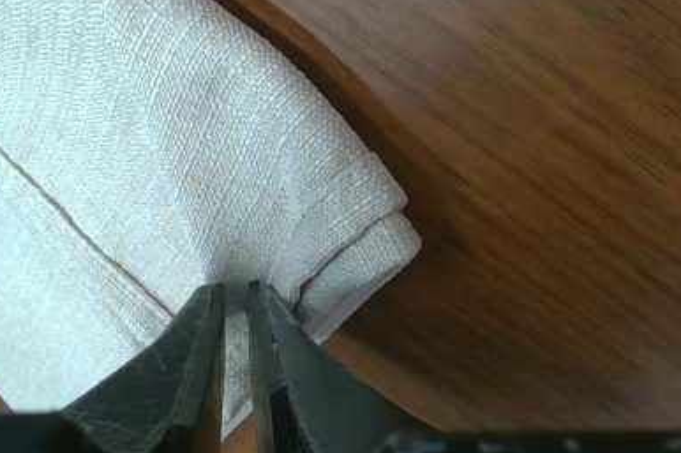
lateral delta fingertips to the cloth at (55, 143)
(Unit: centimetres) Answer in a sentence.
It's 4.2 cm to the left.
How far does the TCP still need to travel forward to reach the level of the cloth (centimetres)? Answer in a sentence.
The cloth is 3.3 cm ahead.
